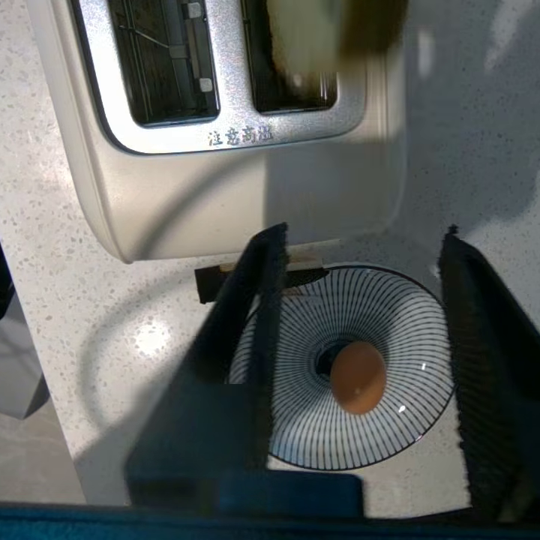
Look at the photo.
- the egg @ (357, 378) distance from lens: 34 centimeters
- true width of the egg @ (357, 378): 4 centimeters
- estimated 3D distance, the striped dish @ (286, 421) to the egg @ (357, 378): 8 centimeters
